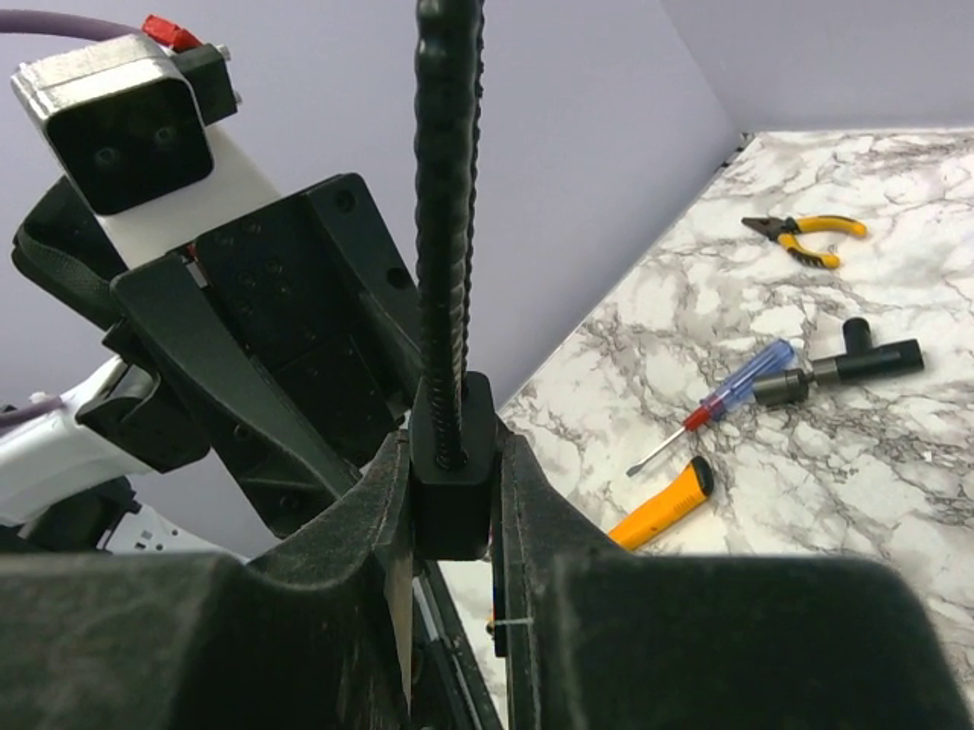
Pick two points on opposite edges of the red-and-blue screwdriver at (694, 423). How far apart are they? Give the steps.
Real span ~ 19.5 cm
Edge pixels: (630, 476), (790, 345)
Span in pixels = sqrt((790 - 630)**2 + (476 - 345)**2) = 207 px
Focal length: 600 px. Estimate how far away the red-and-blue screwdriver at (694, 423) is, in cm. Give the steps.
Distance = focal length * real span / span in pixels = 600 * 19.5 / 207 = 56.5 cm
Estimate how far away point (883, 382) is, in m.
0.477
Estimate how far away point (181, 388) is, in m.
0.181
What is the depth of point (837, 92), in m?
0.675
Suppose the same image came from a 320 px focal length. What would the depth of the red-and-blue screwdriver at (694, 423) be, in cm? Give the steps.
Distance = focal length * real span / span in pixels = 320 * 19.5 / 207 = 30.1 cm
